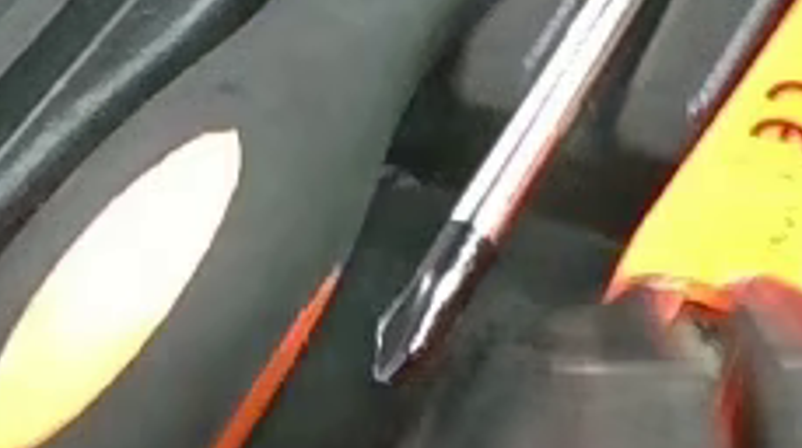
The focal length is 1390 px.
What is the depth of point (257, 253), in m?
0.103
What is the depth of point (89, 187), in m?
0.106
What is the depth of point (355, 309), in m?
0.118
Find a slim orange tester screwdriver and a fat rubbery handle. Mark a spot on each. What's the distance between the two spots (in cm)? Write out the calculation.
Slim orange tester screwdriver: pixel (779, 145), depth ≈ 10.9 cm
Fat rubbery handle: pixel (117, 337), depth ≈ 9.7 cm
Difference across the image ≈ 5.0 cm
Depth difference = 10.9 − 9.7 = 1.2 cm
Distance = √(difference across the image² + depth difference²) = √(5.0² + 1.2²) = 5.1 cm
